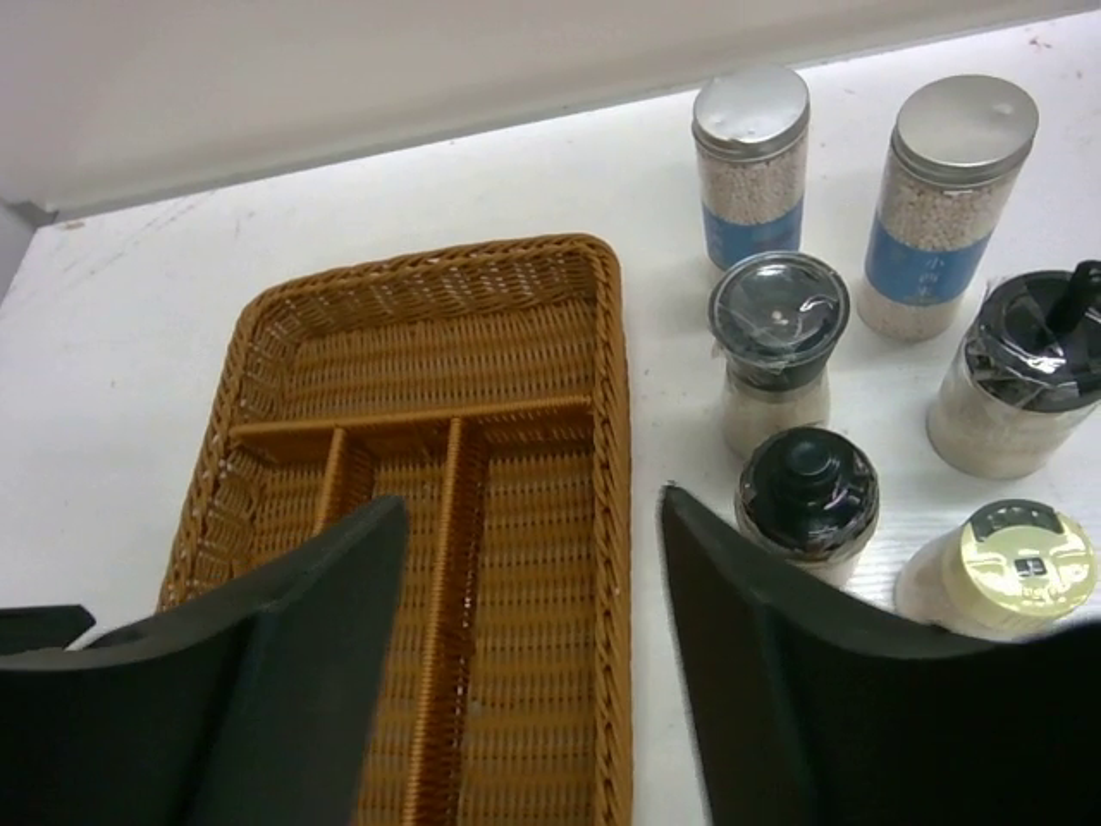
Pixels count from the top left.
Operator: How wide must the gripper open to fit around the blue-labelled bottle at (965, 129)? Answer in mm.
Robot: ~60 millimeters
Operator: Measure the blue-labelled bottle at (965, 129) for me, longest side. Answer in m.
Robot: ~0.151 meters
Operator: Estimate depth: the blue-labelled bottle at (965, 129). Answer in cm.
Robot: ~30.1 centimeters
